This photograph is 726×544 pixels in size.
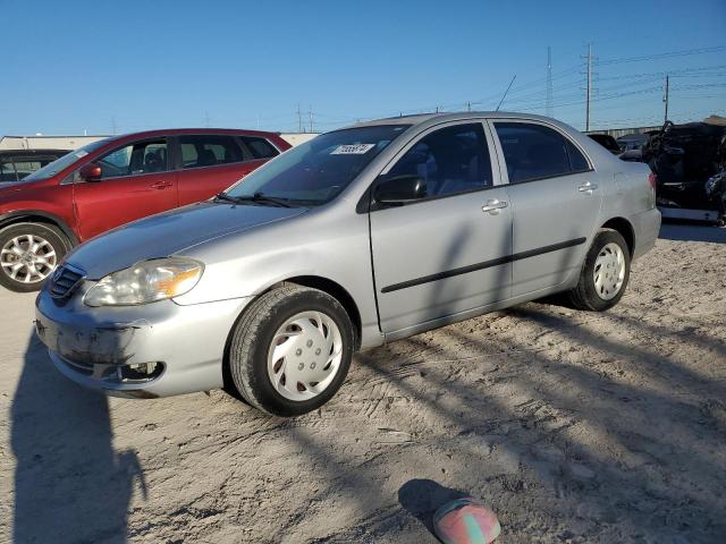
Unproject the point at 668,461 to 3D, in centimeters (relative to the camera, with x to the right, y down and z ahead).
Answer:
(127, 79, 233)

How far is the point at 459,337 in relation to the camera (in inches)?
156

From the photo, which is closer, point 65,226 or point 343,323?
point 343,323

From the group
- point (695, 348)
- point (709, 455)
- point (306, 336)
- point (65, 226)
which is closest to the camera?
point (709, 455)

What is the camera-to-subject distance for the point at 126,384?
103 inches

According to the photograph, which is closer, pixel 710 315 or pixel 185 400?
pixel 185 400

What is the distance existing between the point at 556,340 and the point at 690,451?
1.45 metres

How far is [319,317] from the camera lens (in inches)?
115

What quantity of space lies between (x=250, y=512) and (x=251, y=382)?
2.22 ft

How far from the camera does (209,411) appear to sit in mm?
3055

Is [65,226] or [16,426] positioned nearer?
[16,426]

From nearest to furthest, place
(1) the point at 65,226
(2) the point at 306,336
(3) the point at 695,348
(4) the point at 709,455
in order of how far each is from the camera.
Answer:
(4) the point at 709,455 < (2) the point at 306,336 < (3) the point at 695,348 < (1) the point at 65,226

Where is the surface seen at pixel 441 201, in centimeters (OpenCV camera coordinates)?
(48, -43, 338)

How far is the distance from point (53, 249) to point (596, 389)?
545cm

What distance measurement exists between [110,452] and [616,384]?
2.64m

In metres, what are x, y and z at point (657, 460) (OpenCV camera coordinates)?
(1.23, 0.79, 2.34)

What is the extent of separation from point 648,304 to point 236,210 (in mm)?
3344

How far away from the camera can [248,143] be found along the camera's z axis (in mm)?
6844

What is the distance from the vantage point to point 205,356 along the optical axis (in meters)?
2.67

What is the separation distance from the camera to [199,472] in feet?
8.18

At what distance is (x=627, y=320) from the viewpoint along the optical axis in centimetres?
415

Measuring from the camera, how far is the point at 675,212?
344 inches

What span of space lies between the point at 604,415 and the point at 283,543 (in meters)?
1.67
